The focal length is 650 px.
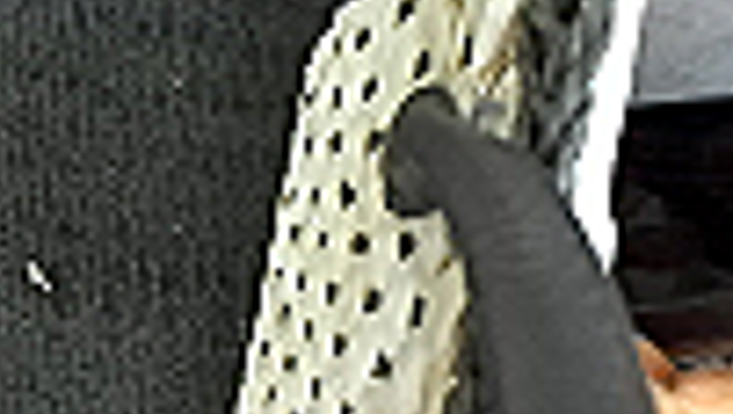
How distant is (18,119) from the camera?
0.752ft

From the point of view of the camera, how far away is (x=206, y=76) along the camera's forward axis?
256 millimetres

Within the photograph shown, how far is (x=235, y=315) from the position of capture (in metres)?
0.258

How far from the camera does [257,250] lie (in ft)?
0.860

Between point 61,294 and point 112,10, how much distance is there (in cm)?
10.7

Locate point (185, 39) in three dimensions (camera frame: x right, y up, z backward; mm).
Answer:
(-70, 64, -253)

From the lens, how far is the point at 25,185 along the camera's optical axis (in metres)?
0.229

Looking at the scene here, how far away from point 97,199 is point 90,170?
1.1cm

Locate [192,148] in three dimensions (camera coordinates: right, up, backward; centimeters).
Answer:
(-6.8, 2.3, -25.3)

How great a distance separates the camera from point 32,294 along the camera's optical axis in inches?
9.02

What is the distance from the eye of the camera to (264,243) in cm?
26.3

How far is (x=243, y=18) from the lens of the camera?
0.262 m

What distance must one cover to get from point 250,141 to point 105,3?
0.073m

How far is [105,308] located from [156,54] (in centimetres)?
9.9

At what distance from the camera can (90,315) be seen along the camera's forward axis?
236 mm

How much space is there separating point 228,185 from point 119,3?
0.257 ft

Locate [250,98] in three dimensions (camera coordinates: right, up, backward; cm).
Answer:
(-4.7, 4.3, -26.2)

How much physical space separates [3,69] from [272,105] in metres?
0.098
